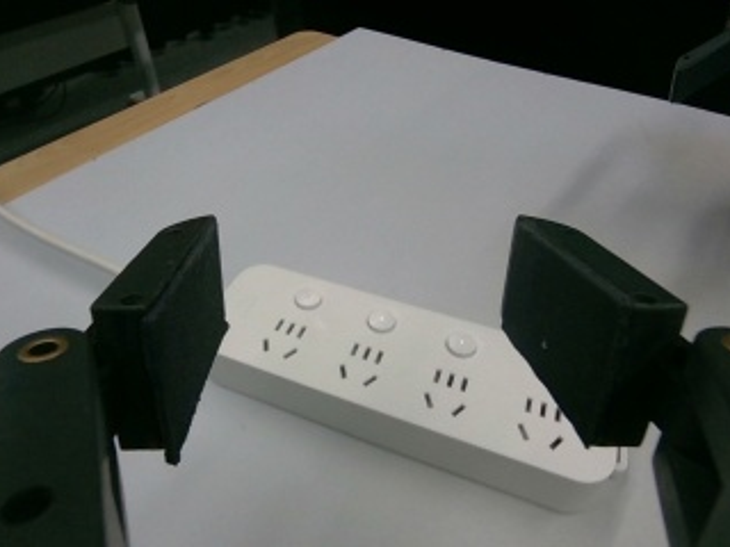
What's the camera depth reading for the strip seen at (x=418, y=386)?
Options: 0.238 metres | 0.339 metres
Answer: 0.238 metres
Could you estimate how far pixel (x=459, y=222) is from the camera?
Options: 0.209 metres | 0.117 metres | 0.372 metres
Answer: 0.372 metres
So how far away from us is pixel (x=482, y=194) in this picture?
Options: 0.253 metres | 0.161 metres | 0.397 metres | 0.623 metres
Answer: 0.397 metres
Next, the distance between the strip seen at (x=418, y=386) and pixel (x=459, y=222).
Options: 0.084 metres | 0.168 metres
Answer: 0.168 metres
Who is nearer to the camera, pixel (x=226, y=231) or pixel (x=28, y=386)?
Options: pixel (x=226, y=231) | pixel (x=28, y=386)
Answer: pixel (x=28, y=386)
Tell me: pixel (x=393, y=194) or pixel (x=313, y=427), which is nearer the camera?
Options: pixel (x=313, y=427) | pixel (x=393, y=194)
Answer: pixel (x=313, y=427)
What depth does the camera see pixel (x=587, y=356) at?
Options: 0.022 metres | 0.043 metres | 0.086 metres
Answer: 0.086 metres
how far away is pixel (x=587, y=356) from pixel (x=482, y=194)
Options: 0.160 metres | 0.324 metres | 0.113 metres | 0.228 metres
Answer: 0.324 metres
